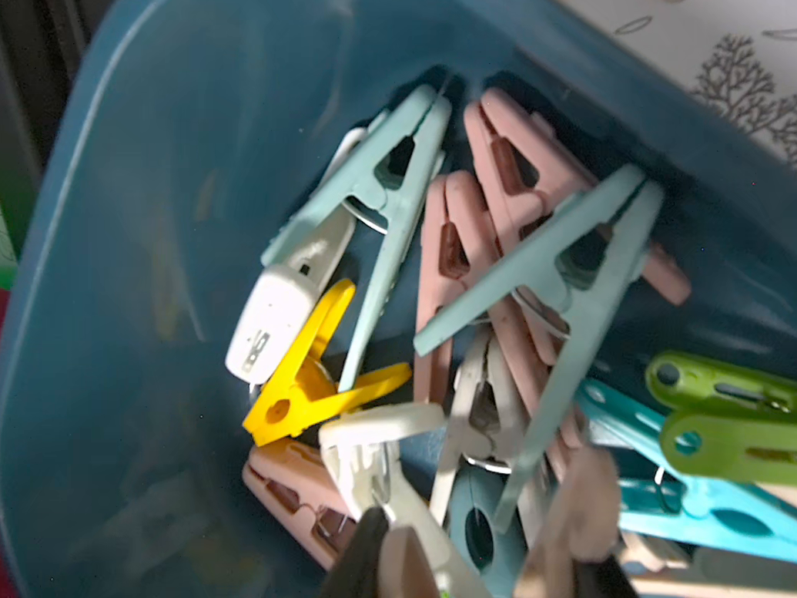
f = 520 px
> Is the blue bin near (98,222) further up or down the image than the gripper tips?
Up
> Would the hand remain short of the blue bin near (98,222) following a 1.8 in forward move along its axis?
No
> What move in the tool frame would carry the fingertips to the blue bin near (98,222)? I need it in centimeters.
6.9 cm to the left, 4.8 cm up, 2.4 cm forward
